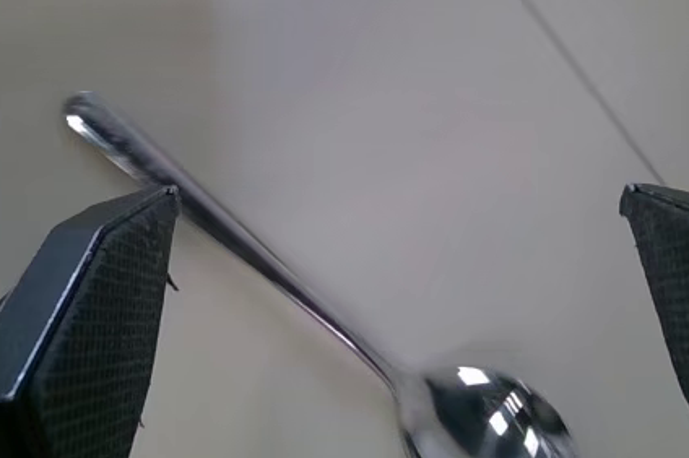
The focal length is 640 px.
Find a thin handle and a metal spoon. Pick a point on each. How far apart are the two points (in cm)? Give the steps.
Thin handle: at (91, 119), depth ≈ 18.5 cm
Metal spoon: at (452, 429), depth ≈ 17.6 cm
Offset across the image ≈ 13.4 cm
Depth offset = 18.5 − 17.6 = 0.9 cm
Total distance = √(offset across the image² + depth offset²) = √(13.4² + 0.9²) = 13.4 cm
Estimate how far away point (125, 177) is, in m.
0.180
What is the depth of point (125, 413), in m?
0.077
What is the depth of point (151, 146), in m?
0.187
